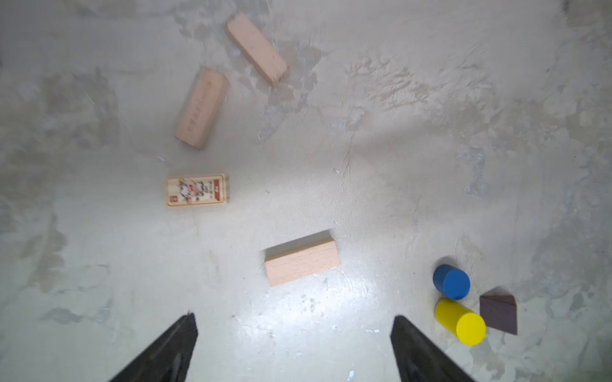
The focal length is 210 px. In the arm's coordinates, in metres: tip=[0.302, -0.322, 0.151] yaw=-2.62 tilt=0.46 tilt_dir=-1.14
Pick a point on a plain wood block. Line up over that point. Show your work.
Plain wood block: pixel (245, 35)
Where the gripper would land: (286, 233)
Offset right in the image ~ -0.041 m
Offset up in the image ~ 0.195 m
Image right, in the arm's axes = (cos(yaw), sin(yaw)) = (cos(-2.62), sin(-2.62)) = (-0.867, -0.498)
Image up, in the arm's axes = (-sin(yaw), cos(yaw)) = (0.498, -0.867)
Move = offset right * image right + offset up * image up = -0.041 * (-0.867, -0.498) + 0.195 * (0.498, -0.867) = (0.133, -0.149) m
New position = tip + move = (0.302, -0.322) + (0.133, -0.149) = (0.435, -0.471) m
Distance to move = sqrt(0.133**2 + (-0.149)**2) = 0.200 m
Lined up before moving (within 0.02 m)? 0.200 >= 0.02, so no
